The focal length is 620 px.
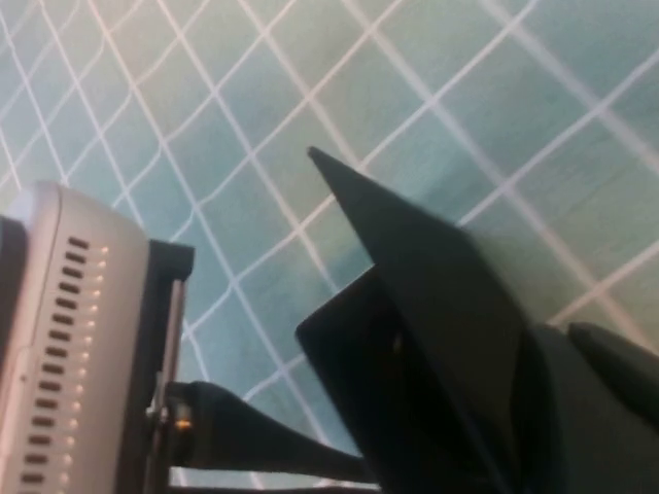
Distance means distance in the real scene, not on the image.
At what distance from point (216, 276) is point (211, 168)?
5.5cm

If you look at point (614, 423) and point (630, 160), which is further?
point (630, 160)

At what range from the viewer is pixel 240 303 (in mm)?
286

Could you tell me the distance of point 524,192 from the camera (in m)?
0.220

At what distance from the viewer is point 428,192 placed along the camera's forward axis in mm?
241

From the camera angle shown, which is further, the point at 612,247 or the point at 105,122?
the point at 105,122

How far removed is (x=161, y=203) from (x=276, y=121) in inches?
3.14

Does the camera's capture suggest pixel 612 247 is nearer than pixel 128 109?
Yes

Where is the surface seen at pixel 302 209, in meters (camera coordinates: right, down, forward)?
(-0.011, -0.022, 0.275)

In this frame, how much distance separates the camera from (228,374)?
283 millimetres

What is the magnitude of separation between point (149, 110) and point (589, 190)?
23.4 centimetres

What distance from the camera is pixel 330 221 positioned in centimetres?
26.5

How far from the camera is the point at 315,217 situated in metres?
0.270

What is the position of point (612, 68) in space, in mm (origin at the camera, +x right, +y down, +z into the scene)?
(95, -64, 211)

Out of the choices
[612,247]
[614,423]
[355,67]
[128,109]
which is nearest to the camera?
[614,423]

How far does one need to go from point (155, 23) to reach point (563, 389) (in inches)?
13.06

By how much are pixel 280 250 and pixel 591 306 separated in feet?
0.431

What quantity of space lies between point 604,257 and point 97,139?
11.15 inches

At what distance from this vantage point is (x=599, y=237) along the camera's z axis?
0.204 meters

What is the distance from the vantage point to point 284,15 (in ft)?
0.977

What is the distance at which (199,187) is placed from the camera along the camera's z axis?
312 mm

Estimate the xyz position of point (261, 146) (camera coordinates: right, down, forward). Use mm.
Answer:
(-31, -54, 294)

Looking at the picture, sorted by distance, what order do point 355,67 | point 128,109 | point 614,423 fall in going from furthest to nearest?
point 128,109 > point 355,67 > point 614,423
